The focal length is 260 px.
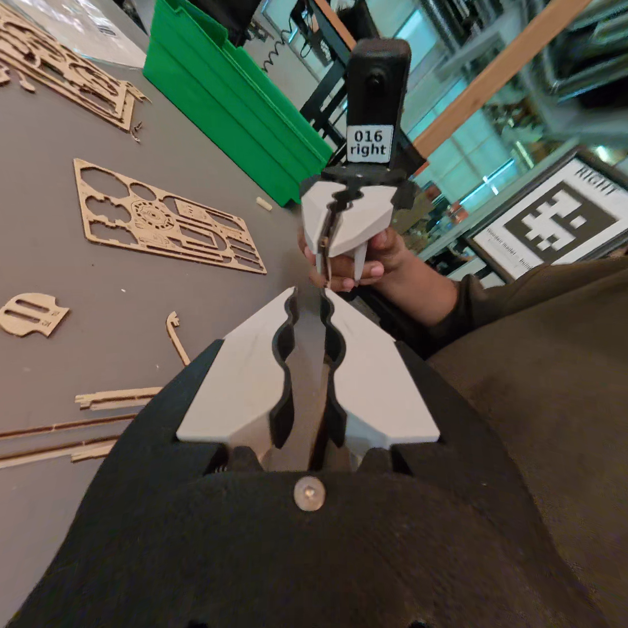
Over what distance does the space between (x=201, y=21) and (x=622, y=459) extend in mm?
719

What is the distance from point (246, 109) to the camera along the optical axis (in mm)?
380

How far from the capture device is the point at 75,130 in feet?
0.763

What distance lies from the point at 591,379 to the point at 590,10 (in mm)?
3361

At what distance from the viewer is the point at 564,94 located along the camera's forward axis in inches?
105.49

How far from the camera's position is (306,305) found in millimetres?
337

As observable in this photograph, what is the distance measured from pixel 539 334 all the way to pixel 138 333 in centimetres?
34.6

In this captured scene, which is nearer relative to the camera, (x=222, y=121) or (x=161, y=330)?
(x=161, y=330)

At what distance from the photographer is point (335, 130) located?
2449mm

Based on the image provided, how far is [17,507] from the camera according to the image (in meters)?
0.103

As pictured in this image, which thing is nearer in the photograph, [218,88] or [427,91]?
[218,88]

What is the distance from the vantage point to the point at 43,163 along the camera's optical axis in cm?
19.4

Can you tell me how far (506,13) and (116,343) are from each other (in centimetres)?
475.7

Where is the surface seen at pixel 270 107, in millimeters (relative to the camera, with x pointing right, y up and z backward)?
(-62, 291, -372)

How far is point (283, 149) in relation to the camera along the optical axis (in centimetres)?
40.3

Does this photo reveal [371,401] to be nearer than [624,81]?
Yes

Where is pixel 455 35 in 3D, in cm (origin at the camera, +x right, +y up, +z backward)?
(221.9, 437.4, -414.3)
